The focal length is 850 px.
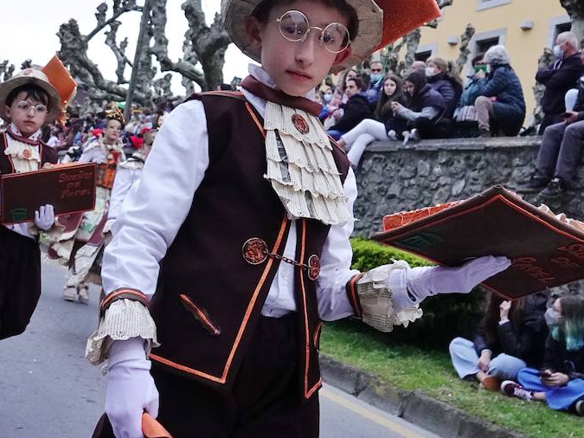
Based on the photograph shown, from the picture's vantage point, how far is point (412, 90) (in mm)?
12355

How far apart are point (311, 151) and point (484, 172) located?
8.41 m

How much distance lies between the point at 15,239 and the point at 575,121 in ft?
19.5

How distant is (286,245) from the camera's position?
7.19ft

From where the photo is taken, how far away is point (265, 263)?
214 centimetres

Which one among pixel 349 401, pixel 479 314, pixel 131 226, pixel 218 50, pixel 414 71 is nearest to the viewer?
pixel 131 226

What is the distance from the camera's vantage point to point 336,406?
622cm

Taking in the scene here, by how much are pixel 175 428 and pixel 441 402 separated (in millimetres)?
4398

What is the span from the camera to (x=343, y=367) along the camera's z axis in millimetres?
7254

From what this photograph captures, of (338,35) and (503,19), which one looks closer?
(338,35)

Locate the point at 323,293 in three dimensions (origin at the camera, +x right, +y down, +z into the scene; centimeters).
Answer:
(9, 21, 242)

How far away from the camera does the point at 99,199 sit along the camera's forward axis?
36.6ft

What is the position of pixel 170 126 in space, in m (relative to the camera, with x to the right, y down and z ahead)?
(-0.31, -0.24, 2.19)

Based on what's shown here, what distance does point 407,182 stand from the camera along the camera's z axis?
12028mm

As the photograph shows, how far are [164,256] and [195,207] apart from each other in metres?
0.14

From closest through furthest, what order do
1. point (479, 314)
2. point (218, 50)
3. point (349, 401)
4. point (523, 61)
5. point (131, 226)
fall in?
1. point (131, 226)
2. point (349, 401)
3. point (479, 314)
4. point (218, 50)
5. point (523, 61)

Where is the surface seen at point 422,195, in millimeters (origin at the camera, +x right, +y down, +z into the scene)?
(1806, -329, 11670)

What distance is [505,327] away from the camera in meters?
7.19

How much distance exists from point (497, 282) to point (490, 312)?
5.22 metres

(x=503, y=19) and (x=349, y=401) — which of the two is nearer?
(x=349, y=401)

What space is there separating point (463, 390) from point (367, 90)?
26.5 ft

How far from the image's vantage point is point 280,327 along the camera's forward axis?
218cm

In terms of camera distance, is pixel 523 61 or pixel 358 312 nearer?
pixel 358 312
